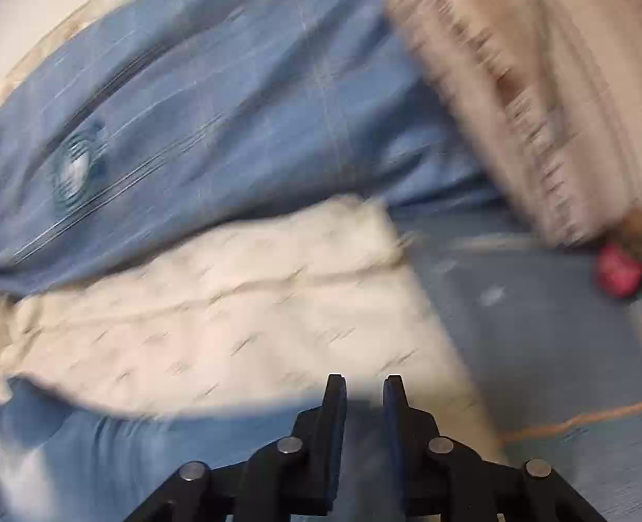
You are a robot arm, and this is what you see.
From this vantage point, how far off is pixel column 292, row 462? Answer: 6.5 cm
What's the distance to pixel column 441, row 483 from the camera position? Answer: 5.5 cm
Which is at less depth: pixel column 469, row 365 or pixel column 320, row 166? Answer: Pixel column 469, row 365
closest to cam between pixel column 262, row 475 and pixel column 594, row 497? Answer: Pixel column 262, row 475
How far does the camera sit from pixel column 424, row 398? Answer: 16.7 cm
